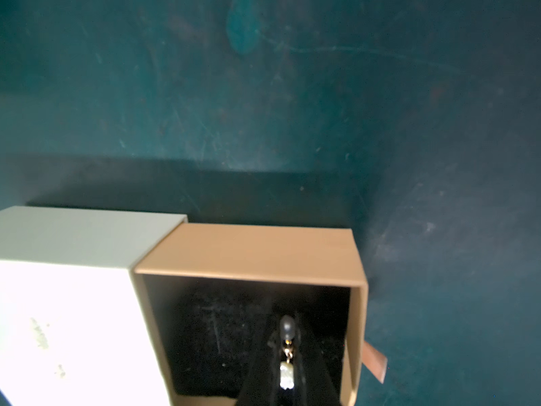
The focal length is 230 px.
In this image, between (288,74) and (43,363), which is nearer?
(288,74)

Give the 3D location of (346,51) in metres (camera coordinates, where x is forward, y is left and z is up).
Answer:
(0.075, -0.026, 0.048)

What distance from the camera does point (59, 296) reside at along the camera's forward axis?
0.091 m

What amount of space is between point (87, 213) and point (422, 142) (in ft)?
0.487

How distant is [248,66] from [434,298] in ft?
0.402

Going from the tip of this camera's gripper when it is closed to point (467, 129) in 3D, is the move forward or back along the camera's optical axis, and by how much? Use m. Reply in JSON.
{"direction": "back", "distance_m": 0.019}

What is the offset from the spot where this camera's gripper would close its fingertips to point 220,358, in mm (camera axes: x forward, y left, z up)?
(14, 28, -19)

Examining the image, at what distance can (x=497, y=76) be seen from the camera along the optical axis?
0.229ft

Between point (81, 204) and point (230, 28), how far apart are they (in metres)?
0.106

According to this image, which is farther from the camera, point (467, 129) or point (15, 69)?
point (15, 69)

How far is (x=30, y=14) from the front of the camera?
9.1cm

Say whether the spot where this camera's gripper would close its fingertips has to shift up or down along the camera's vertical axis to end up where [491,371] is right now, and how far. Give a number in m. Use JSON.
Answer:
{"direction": "down", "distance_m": 0.030}

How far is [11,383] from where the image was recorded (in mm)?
115

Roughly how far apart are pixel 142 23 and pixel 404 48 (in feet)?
0.305

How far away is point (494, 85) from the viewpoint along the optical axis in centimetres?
7.1

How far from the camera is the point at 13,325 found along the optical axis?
4.04 inches

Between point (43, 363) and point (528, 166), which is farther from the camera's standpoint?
point (43, 363)

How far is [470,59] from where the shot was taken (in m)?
0.070

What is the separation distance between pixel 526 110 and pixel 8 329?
216mm

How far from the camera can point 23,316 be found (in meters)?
0.099

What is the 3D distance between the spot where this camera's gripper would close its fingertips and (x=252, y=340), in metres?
0.016

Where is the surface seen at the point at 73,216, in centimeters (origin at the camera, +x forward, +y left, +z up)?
(11.0, 9.2, -0.6)

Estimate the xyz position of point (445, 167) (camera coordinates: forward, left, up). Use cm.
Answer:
(8.2, -6.5, 1.2)

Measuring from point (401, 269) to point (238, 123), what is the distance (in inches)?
3.59

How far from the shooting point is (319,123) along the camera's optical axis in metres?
0.085
